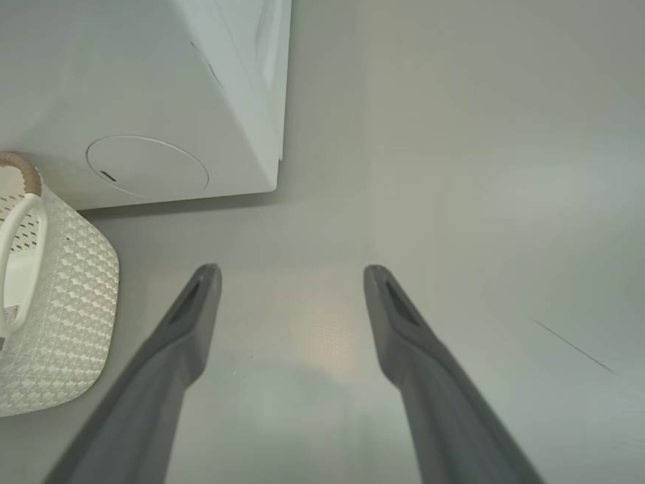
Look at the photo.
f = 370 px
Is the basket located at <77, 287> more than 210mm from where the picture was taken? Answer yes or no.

Yes.

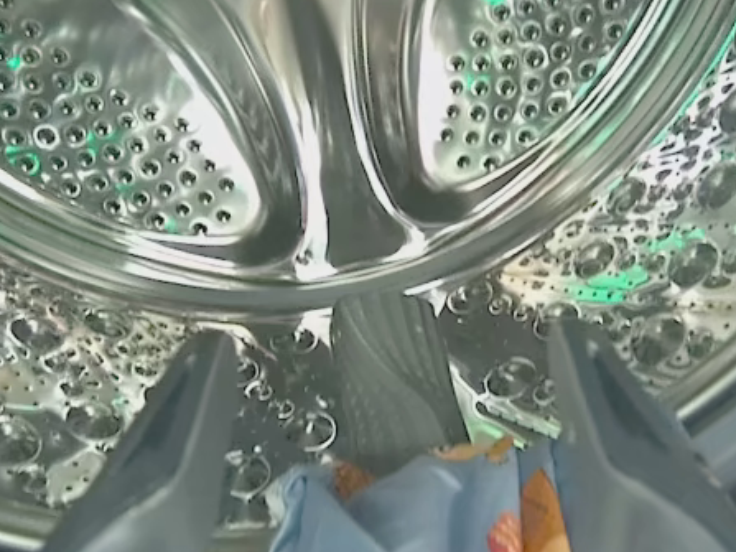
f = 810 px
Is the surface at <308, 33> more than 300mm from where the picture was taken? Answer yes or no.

Yes.

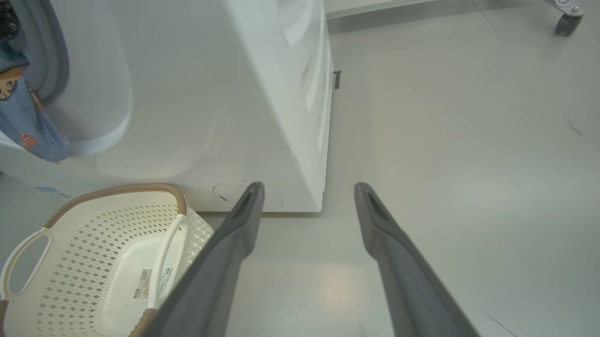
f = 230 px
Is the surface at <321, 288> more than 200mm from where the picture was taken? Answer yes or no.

Yes.

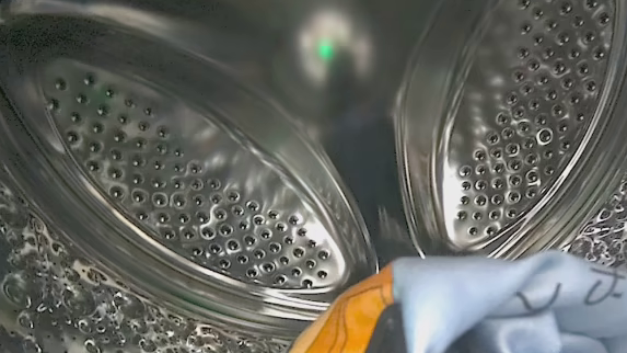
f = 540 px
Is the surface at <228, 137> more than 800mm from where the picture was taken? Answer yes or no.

No.

